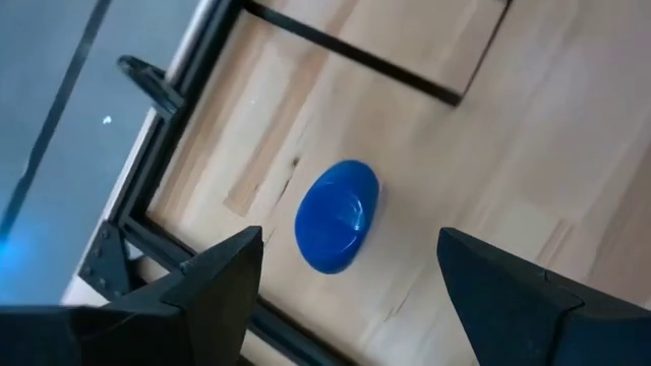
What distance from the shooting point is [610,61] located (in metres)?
0.220

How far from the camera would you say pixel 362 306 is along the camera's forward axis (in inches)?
10.10

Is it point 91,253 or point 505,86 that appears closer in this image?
point 505,86

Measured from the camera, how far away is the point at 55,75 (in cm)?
138.5

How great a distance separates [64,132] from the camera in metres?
1.358

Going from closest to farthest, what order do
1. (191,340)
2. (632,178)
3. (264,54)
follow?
(191,340), (632,178), (264,54)

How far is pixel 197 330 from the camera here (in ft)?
0.205

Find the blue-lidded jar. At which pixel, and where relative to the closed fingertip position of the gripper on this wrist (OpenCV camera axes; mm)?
[337,216], offset (-5, -1, 85)

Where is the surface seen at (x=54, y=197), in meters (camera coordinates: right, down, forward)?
(-1.148, 0.049, 1.369)

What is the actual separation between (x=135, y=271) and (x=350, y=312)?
0.651 feet

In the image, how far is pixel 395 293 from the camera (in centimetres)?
25.1

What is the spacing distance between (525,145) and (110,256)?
0.356 metres

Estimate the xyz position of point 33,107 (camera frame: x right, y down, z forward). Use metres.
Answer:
(-1.277, -0.342, 1.414)

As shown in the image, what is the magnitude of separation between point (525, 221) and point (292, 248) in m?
0.175

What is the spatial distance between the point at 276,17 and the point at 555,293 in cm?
28.8

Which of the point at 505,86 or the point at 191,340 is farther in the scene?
the point at 505,86

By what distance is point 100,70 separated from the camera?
4.316 ft

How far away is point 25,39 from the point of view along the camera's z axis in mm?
1426
